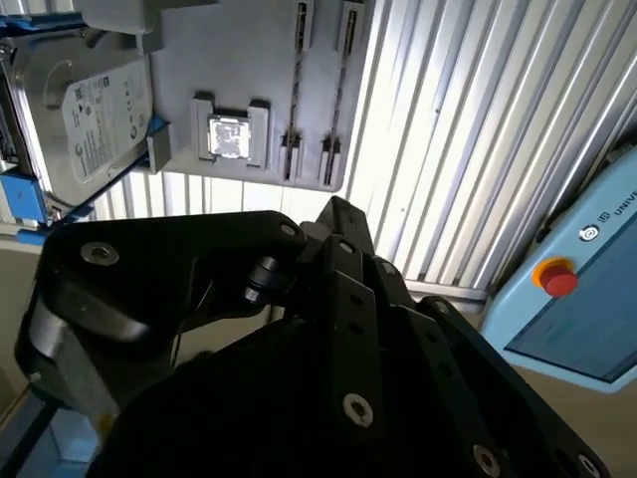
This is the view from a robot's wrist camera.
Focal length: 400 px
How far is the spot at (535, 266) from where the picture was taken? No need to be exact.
37 cm.
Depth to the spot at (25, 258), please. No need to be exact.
43 cm.
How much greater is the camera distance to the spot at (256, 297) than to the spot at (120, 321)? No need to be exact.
4 cm.
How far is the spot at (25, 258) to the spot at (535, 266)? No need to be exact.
54 cm.
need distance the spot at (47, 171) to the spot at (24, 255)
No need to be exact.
29 cm.
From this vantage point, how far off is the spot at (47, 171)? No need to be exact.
21 cm.
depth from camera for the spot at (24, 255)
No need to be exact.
43 cm.
